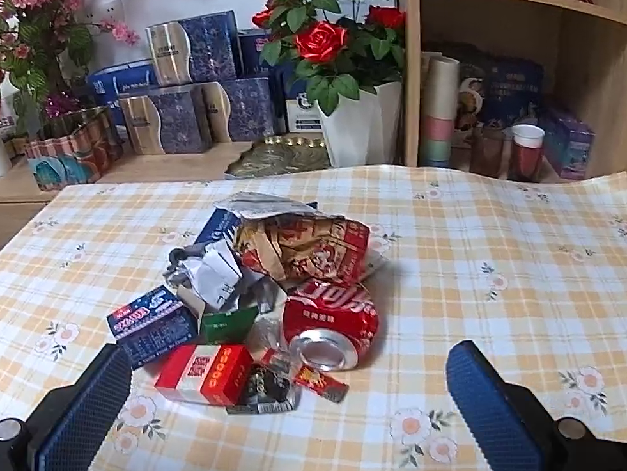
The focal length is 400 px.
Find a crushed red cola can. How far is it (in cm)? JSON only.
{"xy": [330, 335], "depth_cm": 35.2}
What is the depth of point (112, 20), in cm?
89.0
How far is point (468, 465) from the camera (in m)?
0.278
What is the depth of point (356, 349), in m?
0.362
